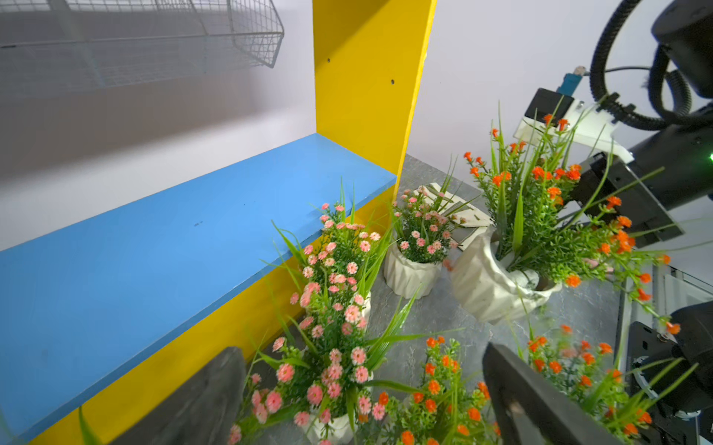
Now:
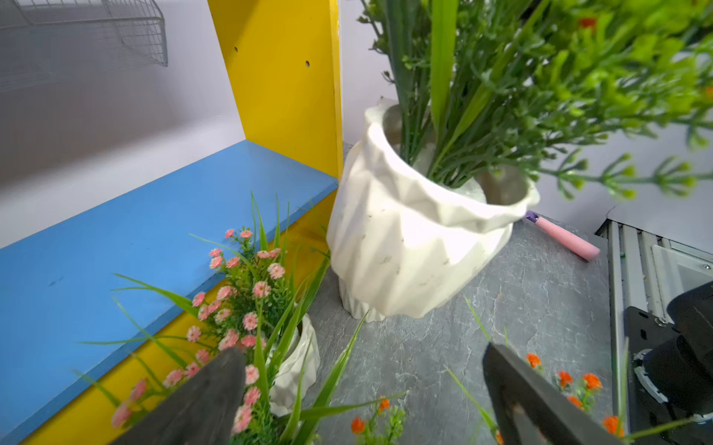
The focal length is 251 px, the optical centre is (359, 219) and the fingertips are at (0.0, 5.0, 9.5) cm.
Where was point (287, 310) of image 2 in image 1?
[370, 268]
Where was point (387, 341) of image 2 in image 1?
[422, 315]
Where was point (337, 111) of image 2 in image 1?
[409, 122]
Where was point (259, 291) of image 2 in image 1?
[364, 247]
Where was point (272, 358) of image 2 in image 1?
[364, 297]
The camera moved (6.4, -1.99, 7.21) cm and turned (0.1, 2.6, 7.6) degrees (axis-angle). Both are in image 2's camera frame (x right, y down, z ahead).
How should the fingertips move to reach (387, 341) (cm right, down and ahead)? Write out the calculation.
Match in image 1: (422, 315)
Lens distortion: small
Without the rotation = (422, 315) rotated by (-0.1, -2.6, -7.6) degrees = (422, 306)
Disparity in x = 422 - 387 = 35 px
Pixels from centre = 422 - 359 = 63 px
Depth = (focal length * move right - pixels from centre * move ahead) / disparity = (251 * 6.4 - 63 * 7.21) / 35 = (1606.4 - 454.23) / 35 = 1152.17 / 35 = 32.9 cm
Right of the camera: about 3.6 cm
Down from the camera: about 15.1 cm
From the fingertips = (right, down, depth) - fingertips = (3.6, 15.1, 32.9) - (0.0, 5.0, 9.5) = (3.6, 10.1, 23.4) cm
Between the fingers? no
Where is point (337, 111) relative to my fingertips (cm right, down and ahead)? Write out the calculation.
Match in image 1: (409, 122)
Lens distortion: small
Without the rotation = (409, 122) rotated by (-0.1, -2.6, -7.6) degrees = (384, 118)
Disparity in x = 384 - 337 = 47 px
Pixels from centre = 384 - 359 = 25 px
Depth = (focal length * move right - pixels from centre * move ahead) / disparity = (251 * 6.4 - 25 * 7.21) / 47 = (1606.4 - 180.25) / 47 = 1426.15 / 47 = 30.3 cm
Right of the camera: about -2.7 cm
Down from the camera: about -12.3 cm
From the fingertips = (right, down, depth) - fingertips = (-2.7, -12.3, 30.3) - (0.0, 5.0, 9.5) = (-2.7, -17.3, 20.8) cm
Between the fingers? no
